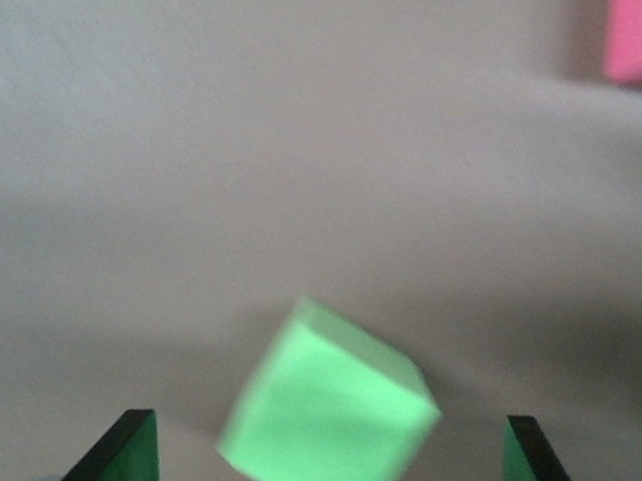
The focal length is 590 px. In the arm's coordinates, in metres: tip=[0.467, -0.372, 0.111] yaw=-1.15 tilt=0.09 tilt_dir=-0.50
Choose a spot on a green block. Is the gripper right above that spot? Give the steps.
Green block: pixel (335, 413)
Where the gripper would land: (330, 382)
Offset right in the picture ≈ 0.002 m
Offset up in the picture ≈ -0.012 m
Picture right, in the arm's axes = (cos(yaw), sin(yaw)) = (cos(-1.15), sin(-1.15)) = (0.408, -0.913)
Picture up, in the arm's axes = (-sin(yaw), cos(yaw)) = (0.913, 0.408)
Move = offset right · picture right + offset up · picture up = 0.002 · (0.408, -0.913) + (-0.012) · (0.913, 0.408) = (-0.010, -0.007) m
Target = tip + move = (0.467, -0.372) + (-0.010, -0.007) = (0.457, -0.379) m
Distance to move = √((-0.010)² + (-0.007)²) = 0.012 m
Lined up (within 0.02 m)? 0.012 < 0.02, so yes
